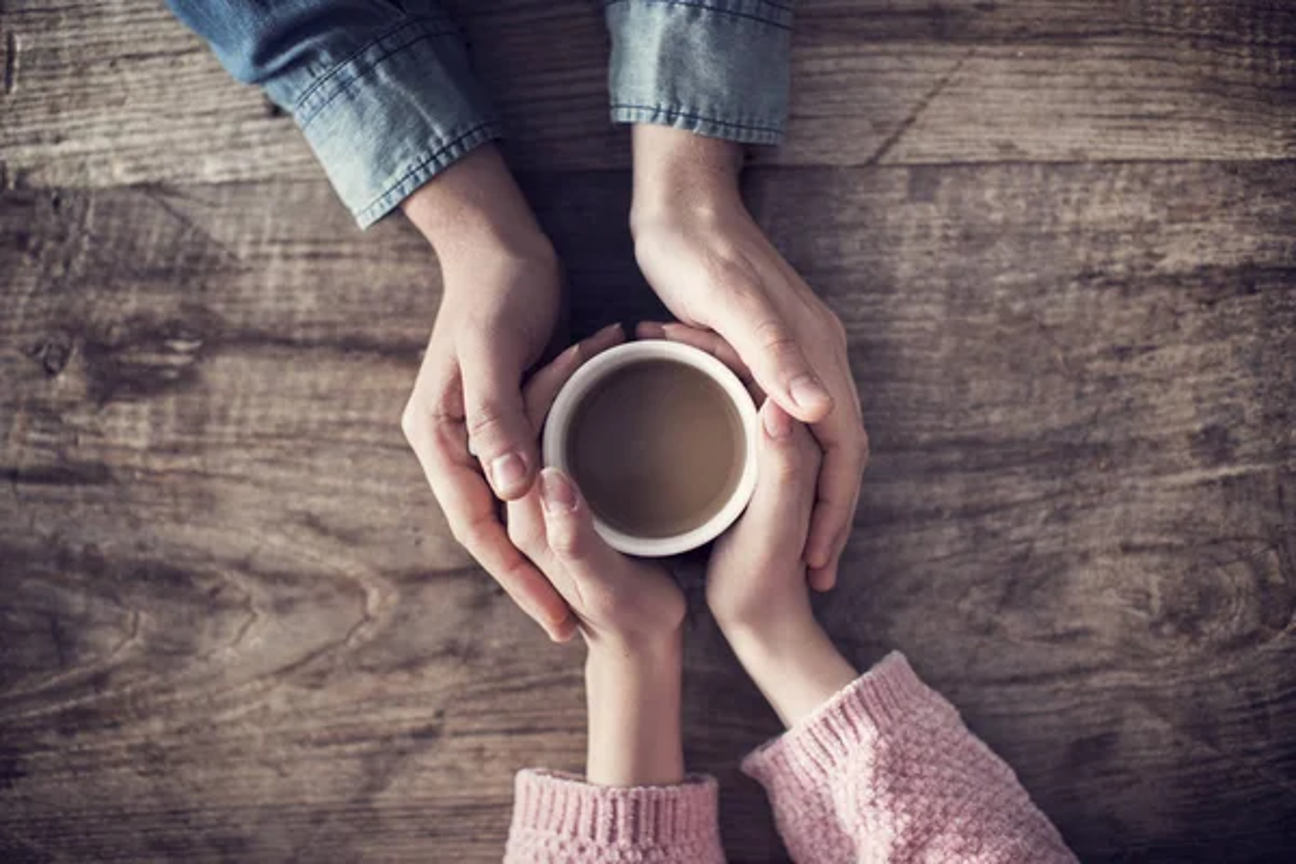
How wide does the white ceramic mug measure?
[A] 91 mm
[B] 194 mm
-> [A]
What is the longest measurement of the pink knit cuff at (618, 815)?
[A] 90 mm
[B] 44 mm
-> [A]
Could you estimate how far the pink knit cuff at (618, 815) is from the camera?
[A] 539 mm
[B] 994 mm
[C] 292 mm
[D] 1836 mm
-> [A]
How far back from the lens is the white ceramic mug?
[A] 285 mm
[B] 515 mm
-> [B]
